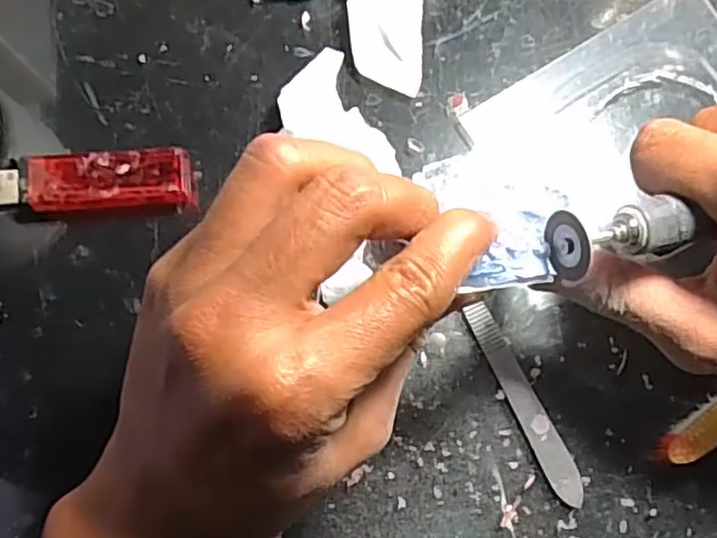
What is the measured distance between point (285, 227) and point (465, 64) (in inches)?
7.06

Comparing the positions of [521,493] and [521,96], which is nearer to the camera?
[521,493]

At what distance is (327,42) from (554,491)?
0.222m

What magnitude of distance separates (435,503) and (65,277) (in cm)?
18.5

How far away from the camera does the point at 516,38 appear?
310 mm

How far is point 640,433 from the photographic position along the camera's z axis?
0.866ft

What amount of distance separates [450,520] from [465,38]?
8.40 inches

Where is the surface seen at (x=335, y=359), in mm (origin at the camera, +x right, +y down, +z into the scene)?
(-5, 22, 159)

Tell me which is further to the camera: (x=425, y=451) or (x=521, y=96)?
(x=521, y=96)

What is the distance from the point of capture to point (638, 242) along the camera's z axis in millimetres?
202

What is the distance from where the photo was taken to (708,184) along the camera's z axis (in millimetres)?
197

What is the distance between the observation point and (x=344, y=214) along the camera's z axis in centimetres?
16.6

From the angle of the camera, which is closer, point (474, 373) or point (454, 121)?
point (474, 373)

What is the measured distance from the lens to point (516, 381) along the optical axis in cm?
27.0

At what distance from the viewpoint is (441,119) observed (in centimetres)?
30.2

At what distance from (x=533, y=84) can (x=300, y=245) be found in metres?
0.186

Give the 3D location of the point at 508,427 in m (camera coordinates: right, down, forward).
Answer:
(0.063, 0.066, 0.268)

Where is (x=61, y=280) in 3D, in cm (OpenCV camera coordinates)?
(-12.7, 0.6, 29.5)

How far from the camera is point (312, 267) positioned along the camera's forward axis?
16.6 cm

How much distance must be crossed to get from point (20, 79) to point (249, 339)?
0.910ft

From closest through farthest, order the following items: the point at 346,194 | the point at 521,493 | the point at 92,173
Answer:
the point at 346,194, the point at 521,493, the point at 92,173

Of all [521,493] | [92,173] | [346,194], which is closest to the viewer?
[346,194]

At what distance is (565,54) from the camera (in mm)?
306
